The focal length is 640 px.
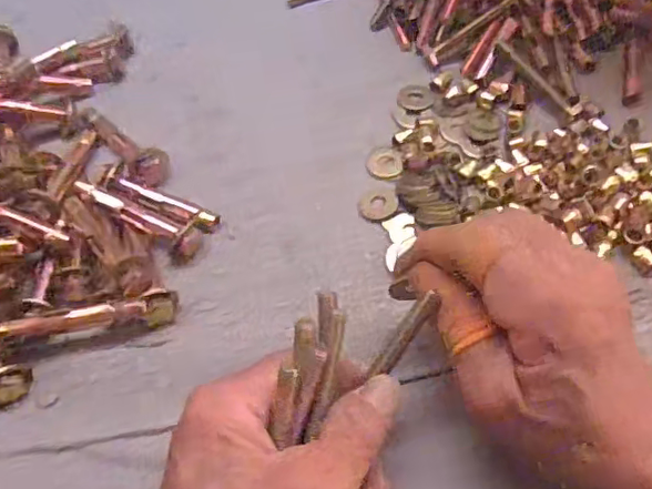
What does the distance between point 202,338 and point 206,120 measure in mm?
136

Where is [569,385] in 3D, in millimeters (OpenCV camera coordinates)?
(80, 46, 207)

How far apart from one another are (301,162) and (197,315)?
101mm

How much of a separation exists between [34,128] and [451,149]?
0.723 ft

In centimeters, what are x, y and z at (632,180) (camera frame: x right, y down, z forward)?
(15.1, -3.2, 30.4)

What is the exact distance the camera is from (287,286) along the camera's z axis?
30.9 centimetres

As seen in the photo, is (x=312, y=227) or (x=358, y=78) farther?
(x=358, y=78)

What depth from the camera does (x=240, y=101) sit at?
14.80 inches

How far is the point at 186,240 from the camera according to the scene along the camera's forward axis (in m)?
0.309

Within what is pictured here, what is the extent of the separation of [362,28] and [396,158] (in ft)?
0.355

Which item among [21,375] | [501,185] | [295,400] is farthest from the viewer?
[501,185]

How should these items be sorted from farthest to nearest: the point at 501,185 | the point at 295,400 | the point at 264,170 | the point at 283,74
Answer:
the point at 283,74
the point at 264,170
the point at 501,185
the point at 295,400

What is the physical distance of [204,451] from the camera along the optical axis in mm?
199

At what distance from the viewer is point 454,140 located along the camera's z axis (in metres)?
0.343

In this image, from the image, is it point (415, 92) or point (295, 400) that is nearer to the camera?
point (295, 400)

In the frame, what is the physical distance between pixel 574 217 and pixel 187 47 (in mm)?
254

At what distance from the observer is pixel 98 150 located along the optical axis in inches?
13.70

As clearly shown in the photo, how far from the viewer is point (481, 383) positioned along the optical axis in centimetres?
22.2

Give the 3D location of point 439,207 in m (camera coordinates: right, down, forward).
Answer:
(0.057, -0.018, 0.314)

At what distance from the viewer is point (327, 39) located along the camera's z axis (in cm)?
39.4

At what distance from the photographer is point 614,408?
211 mm

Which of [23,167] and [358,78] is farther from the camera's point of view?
[358,78]

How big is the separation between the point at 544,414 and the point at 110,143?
0.258 metres
